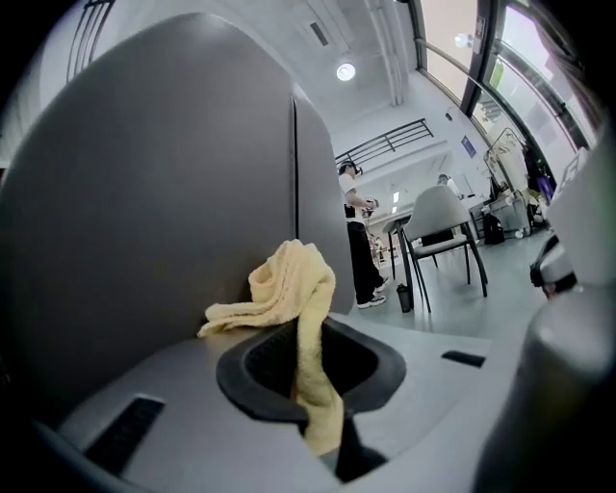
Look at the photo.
**what is distance of the spot at (399,195) to the camera
Measure in m.**
I'd estimate 6.08 m.

**Give the depth of the spot at (413,327) relative to the camera. Measure in m.**
0.76 m, roughly.

**depth of the spot at (409,161)
Measure in m.**
The depth is 3.33 m.

